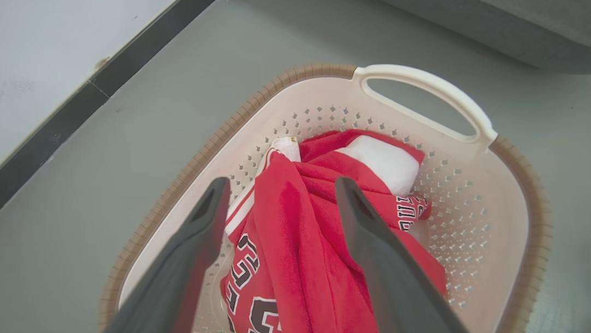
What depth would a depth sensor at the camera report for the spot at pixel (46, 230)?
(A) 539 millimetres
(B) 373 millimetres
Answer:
B
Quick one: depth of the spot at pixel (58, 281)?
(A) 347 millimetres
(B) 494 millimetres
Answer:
A
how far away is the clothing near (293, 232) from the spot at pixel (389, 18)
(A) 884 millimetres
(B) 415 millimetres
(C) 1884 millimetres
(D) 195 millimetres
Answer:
B
